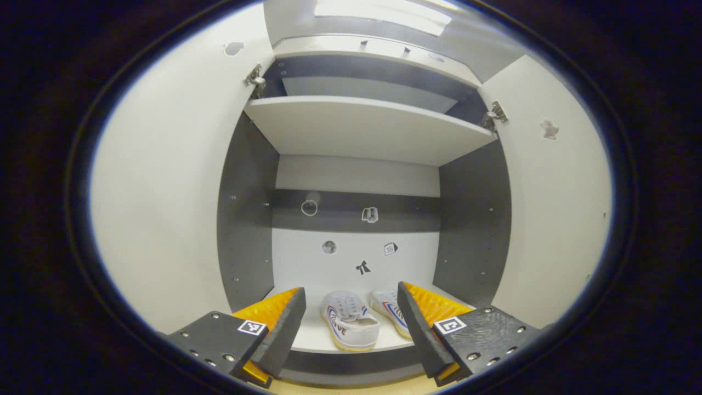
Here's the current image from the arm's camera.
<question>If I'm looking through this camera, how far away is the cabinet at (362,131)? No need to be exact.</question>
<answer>Approximately 13 in.</answer>
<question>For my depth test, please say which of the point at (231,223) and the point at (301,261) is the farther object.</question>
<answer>The point at (301,261).</answer>
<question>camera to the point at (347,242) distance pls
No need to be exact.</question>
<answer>Approximately 18 in.</answer>
